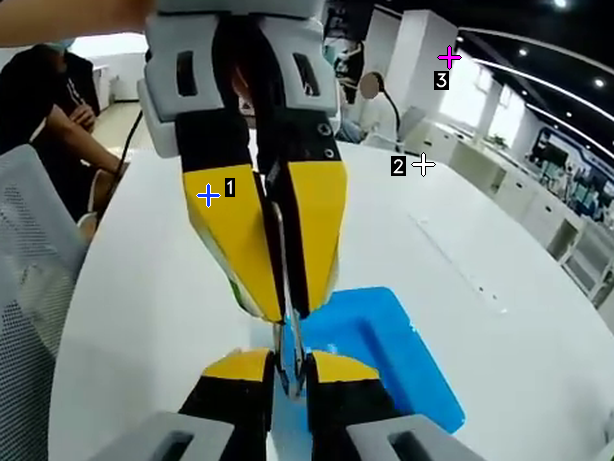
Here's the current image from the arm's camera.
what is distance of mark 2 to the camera 100 centimeters
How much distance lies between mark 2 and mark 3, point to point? 397 centimeters
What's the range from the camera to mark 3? 339 centimeters
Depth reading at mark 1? 7 centimeters
